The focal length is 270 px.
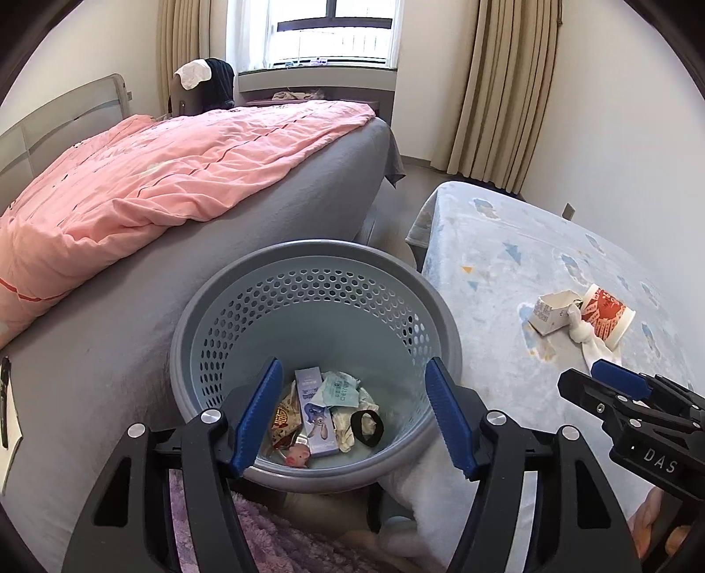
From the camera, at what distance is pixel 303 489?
0.141 m

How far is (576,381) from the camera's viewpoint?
11.3 cm

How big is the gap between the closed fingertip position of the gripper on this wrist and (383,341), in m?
0.237

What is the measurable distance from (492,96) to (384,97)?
2.802ft

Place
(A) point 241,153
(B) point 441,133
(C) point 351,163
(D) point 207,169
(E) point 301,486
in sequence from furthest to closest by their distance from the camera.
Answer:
1. (B) point 441,133
2. (C) point 351,163
3. (A) point 241,153
4. (D) point 207,169
5. (E) point 301,486

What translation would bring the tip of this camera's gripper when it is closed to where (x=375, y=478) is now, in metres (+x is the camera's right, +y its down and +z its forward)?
(0.015, 0.081, 0.020)

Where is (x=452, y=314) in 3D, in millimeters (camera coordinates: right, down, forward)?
(104, 14, 273)

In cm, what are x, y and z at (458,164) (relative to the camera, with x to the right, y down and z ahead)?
(76.1, -98.5, 168.3)

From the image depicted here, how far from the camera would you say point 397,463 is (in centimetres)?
15.5

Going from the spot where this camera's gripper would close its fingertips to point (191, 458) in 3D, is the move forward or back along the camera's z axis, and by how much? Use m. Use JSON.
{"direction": "back", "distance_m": 0.077}

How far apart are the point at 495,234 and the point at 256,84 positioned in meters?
2.499

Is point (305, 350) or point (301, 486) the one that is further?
point (305, 350)

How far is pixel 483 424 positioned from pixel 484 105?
1983 mm

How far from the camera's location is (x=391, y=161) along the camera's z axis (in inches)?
41.80

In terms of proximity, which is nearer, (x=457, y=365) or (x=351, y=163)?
(x=457, y=365)

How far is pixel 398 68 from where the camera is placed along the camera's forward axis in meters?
1.359

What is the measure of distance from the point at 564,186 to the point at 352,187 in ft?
4.225

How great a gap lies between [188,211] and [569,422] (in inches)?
19.43

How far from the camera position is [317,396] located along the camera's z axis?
39.0cm

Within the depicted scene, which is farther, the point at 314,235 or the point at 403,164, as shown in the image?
the point at 403,164

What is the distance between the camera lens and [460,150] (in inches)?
61.83

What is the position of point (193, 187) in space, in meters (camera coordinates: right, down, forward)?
(-0.219, -0.155, 0.301)

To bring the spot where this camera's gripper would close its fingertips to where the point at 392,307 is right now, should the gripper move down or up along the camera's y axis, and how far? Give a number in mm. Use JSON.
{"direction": "up", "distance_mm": 26}

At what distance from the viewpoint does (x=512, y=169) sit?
153.8 cm

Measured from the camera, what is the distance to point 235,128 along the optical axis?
47.8 cm

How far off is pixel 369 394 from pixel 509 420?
39.6 cm

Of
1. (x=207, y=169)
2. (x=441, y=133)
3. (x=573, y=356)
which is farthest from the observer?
(x=441, y=133)
